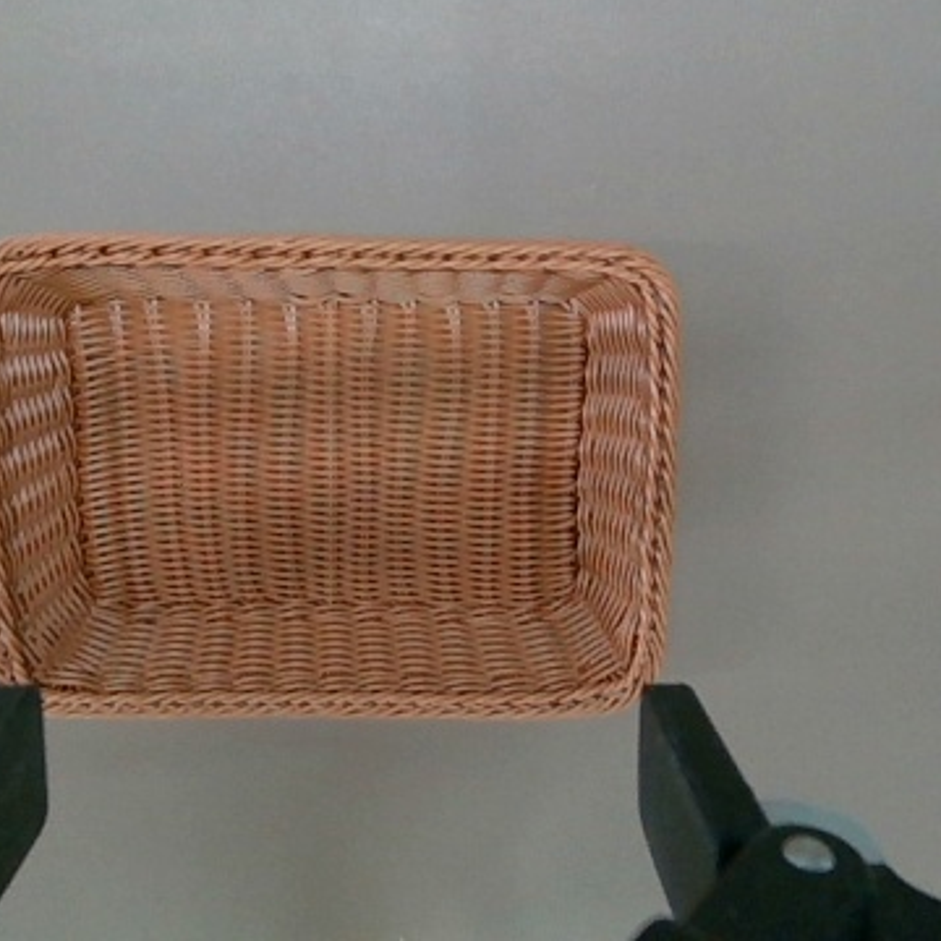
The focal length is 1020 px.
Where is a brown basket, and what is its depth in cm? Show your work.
Position in the image: (291, 477)
Endpoints: (317, 239), (317, 712)
Size in pixels = 712 − 239 = 473 px
Actual size ≈ 24.2 cm
Distance from the camera = focal length × actual size ÷ size in pixels = 1020 × 24.2 ÷ 473 = 52.2 cm
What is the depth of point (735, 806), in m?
0.115
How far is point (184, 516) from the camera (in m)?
0.555
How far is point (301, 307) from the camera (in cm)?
53.5
